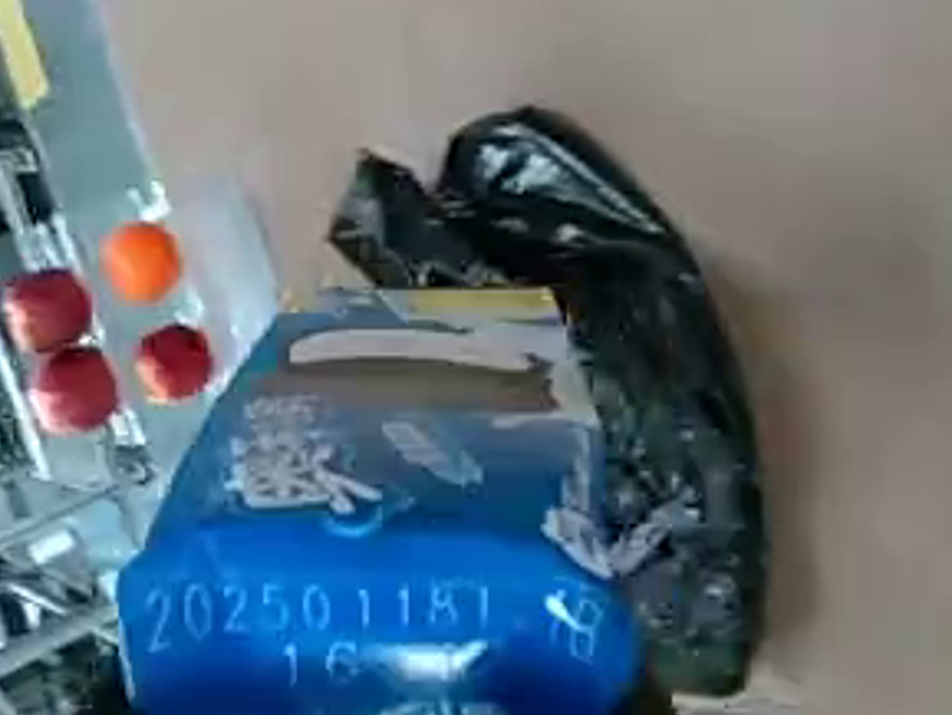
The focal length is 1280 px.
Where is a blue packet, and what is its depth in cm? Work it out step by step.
Location: (383, 644)
Opposite edges: (123, 630), (634, 630)
Size in pixels = 634 - 123 = 511 px
Real size ≈ 5.0 cm
Distance from the camera = focal length × real size / size in pixels = 1280 × 5.0 / 511 = 12.5 cm
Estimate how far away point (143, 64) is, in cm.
130.2
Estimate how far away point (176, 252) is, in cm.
117.5
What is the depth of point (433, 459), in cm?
14.2
